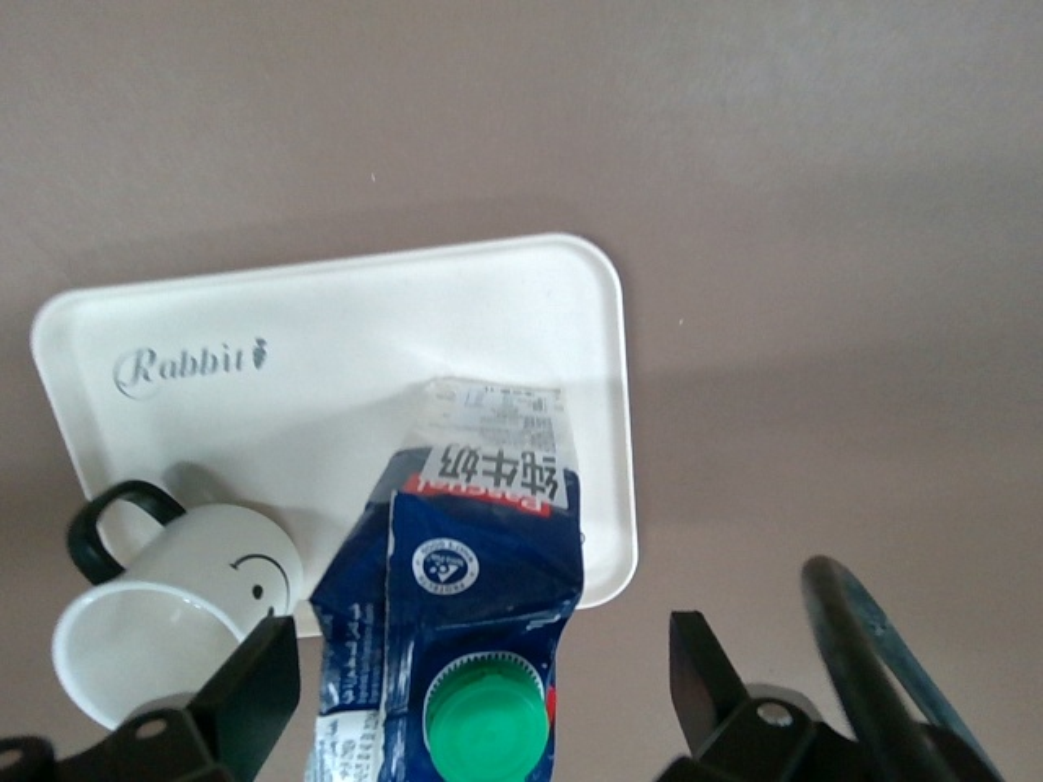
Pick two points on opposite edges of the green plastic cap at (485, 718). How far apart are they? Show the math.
True span ~ 3.1 cm
Endpoints: (426, 718), (546, 718)
Span in pixels = 546 - 426 = 120 px
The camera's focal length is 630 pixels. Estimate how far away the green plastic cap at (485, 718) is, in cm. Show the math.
Depth = focal length * true span / span in pixels = 630 * 3.1 / 120 = 16.3 cm
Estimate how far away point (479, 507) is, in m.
0.196
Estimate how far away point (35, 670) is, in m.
0.401
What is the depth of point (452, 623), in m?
0.170
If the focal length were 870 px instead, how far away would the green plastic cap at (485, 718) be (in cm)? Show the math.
Depth = focal length * true span / span in pixels = 870 * 3.1 / 120 = 22.5 cm
